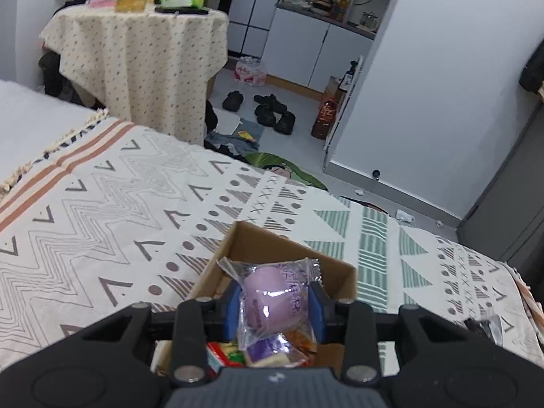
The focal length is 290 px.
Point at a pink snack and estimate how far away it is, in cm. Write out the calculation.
Location: (273, 292)
Endpoints: (272, 265), (277, 333)
Apparent span = √((277 − 272)² + (333 − 265)²) = 68 px
True span ≈ 3.4 cm
Distance from the camera = focal length × true span ÷ apparent span = 290 × 3.4 ÷ 68 = 14.5 cm
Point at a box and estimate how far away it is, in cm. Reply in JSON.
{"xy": [247, 242], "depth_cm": 34.2}
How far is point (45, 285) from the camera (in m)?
0.28
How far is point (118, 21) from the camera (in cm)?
50.8
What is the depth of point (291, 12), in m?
2.04
